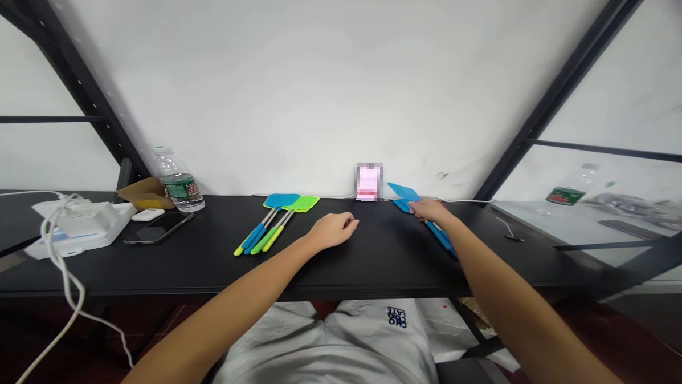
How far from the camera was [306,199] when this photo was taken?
0.591 meters

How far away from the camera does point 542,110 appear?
0.509 metres

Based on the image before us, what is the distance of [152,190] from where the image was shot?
1.654ft

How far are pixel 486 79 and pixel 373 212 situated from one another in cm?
53.9

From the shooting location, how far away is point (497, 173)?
0.633 metres

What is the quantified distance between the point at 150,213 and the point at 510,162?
1.073 m

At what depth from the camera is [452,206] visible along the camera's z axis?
687mm

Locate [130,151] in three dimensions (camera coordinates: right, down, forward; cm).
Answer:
(-59.4, -15.1, 50.0)

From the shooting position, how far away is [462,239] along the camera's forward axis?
0.346 meters

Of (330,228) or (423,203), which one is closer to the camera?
(330,228)

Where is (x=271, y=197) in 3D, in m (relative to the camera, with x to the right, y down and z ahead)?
(-0.231, 0.025, 0.592)

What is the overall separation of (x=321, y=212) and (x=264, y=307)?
0.345 metres

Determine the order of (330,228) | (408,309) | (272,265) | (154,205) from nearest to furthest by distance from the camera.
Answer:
(272,265), (330,228), (408,309), (154,205)

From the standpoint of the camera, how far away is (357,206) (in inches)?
24.01

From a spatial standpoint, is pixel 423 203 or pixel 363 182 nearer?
pixel 423 203

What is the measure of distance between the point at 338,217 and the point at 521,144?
0.636 meters

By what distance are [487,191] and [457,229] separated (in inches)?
17.79

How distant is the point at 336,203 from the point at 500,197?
0.660m

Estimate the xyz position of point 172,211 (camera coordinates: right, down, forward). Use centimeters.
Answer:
(-47.9, 7.2, 50.2)

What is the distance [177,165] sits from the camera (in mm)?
442

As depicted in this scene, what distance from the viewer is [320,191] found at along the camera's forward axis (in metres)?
0.618

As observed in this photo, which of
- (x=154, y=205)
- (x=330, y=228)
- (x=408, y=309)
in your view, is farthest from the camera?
(x=154, y=205)
